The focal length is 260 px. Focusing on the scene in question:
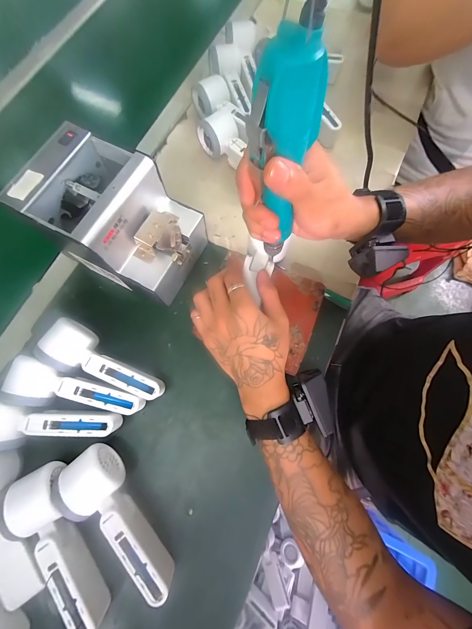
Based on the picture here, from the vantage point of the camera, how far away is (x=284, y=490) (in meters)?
0.28

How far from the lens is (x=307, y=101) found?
0.482ft

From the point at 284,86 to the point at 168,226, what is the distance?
0.21 m

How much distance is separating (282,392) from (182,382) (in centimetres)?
14.5

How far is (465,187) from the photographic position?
28.7 cm

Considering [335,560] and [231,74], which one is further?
[231,74]

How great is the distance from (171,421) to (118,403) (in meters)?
0.07

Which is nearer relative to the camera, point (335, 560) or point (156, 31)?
point (335, 560)

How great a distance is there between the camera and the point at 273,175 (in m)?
0.17

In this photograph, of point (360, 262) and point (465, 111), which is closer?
point (360, 262)

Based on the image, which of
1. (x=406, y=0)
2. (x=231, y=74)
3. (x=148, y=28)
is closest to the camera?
(x=406, y=0)

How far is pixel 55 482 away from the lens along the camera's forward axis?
0.29 m

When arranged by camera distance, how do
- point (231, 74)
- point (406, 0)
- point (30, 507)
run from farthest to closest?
point (231, 74)
point (406, 0)
point (30, 507)

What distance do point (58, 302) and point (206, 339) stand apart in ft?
0.76

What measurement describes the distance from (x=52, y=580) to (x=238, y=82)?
721 mm

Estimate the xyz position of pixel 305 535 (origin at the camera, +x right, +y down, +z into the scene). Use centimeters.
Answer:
(6.8, 21.8, 27.1)

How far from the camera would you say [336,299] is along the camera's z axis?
0.38 meters

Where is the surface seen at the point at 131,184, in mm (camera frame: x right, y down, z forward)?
(-113, -141, 272)

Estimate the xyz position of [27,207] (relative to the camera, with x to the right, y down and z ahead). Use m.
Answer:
(-0.219, -0.113, 0.264)

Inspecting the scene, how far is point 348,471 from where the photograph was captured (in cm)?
46.0

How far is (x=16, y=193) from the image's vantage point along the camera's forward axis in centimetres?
26.2

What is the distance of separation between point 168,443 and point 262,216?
297mm

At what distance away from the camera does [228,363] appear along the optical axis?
30.5 centimetres
